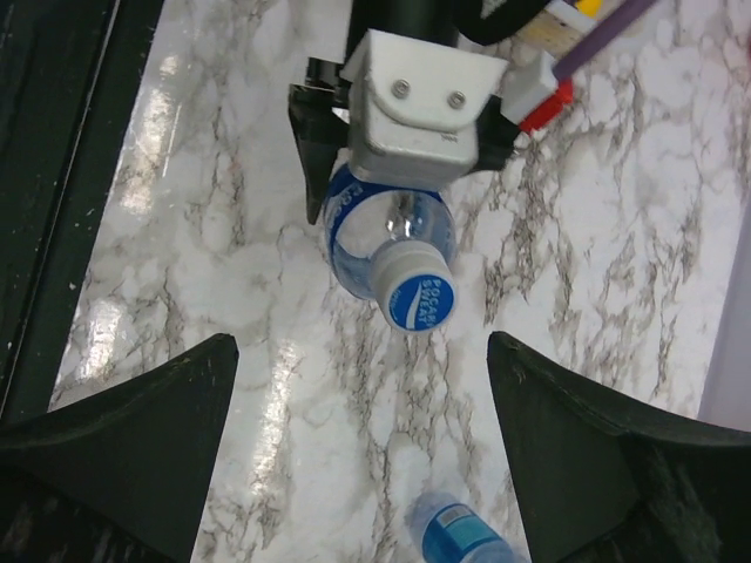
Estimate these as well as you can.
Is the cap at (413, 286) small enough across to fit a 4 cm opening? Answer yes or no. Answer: Yes.
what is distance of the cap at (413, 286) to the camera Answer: It's roughly 16.4 cm from the lens.
